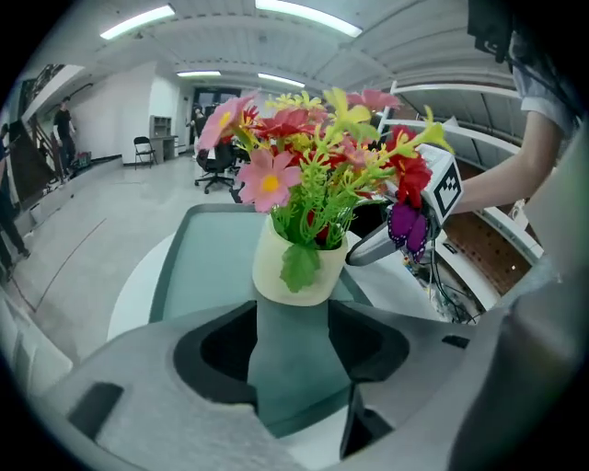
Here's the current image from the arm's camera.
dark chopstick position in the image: No dark chopstick in view.
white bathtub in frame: No.
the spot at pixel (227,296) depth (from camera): 14.1 centimeters.
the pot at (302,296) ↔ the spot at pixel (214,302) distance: 9.6 centimeters.
